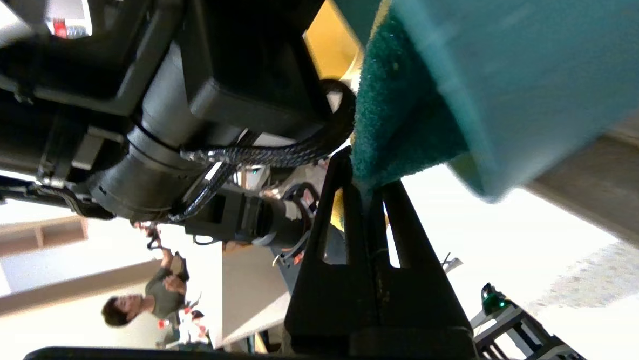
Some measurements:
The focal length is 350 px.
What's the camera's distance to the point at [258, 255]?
Close to 210 cm.
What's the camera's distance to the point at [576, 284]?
Close to 25 cm.
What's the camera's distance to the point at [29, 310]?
Close to 288 cm.
